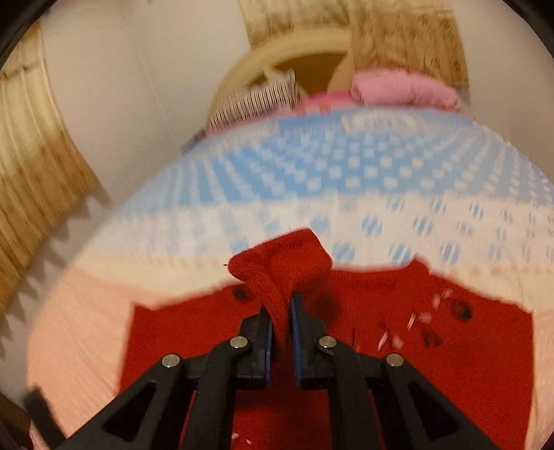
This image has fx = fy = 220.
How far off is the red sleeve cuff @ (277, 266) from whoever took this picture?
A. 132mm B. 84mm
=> A.
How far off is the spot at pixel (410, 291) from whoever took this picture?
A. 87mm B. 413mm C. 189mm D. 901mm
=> C.
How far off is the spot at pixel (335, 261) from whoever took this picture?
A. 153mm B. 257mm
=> B.
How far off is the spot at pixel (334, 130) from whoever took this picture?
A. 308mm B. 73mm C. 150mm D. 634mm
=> D.
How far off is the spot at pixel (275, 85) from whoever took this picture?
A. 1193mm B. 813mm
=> A.
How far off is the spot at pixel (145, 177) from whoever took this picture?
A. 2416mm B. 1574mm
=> B.
